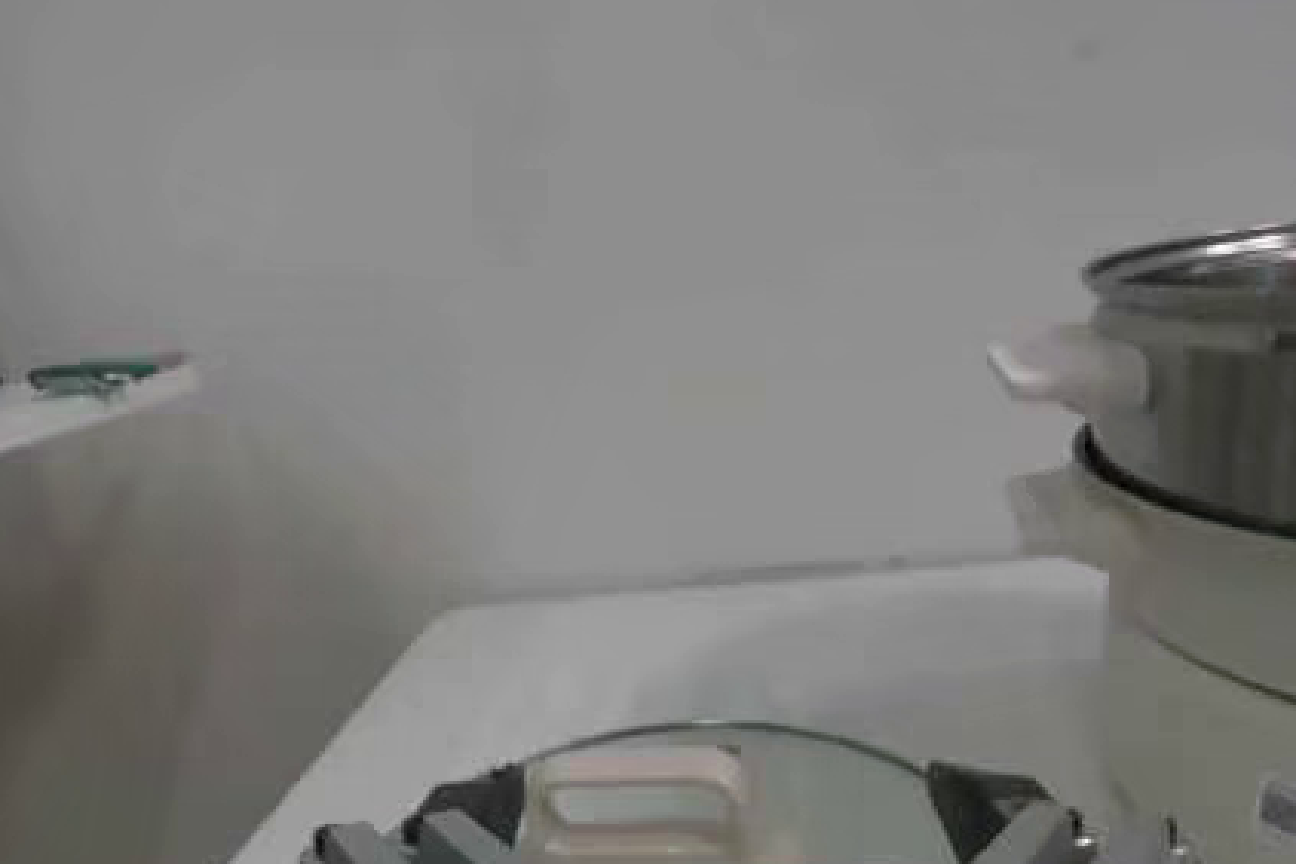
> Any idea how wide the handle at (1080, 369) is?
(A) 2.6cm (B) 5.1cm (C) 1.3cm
B
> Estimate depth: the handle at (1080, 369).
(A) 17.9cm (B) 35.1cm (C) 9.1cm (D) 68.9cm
B
